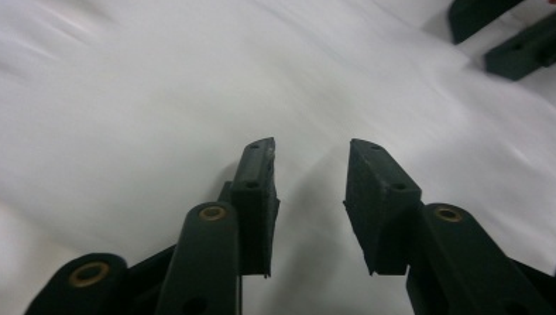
Q1. Is the spot at pixel (335, 252) further back in the scene than the spot at pixel (120, 117)?
A: No
B: Yes
A1. A: No

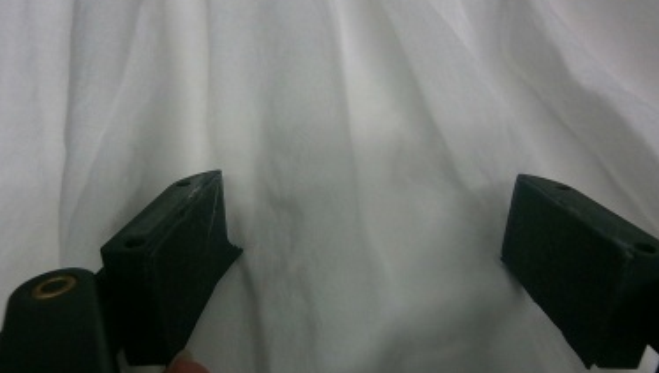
Q2. Is the spot at pixel (612, 328) further back in the scene than the spot at pixel (312, 210)?
A: Yes
B: No
A2. B: No

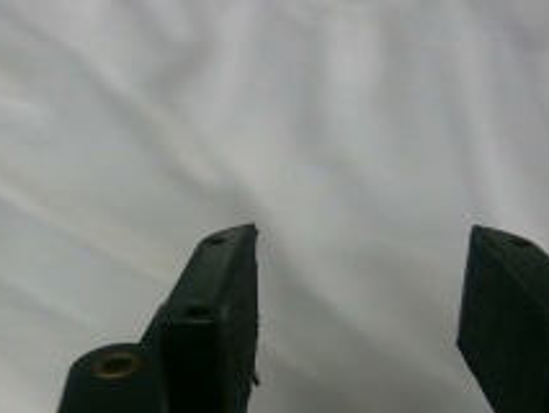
Q3. Is the spot at pixel (179, 360) further back in the scene than the spot at pixel (266, 349)?
A: No
B: Yes
A3. A: No

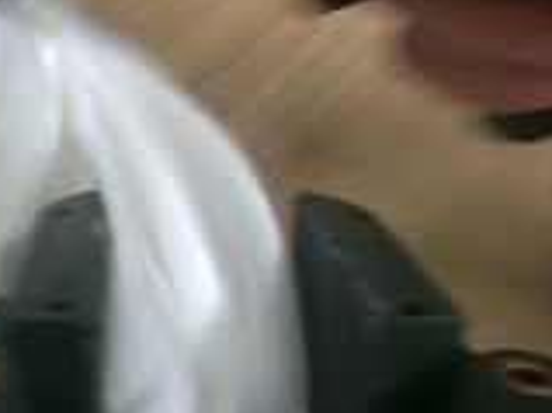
Q4. Is the spot at pixel (98, 268) further back in the scene than the spot at pixel (286, 88)?
A: No
B: Yes
A4. A: No

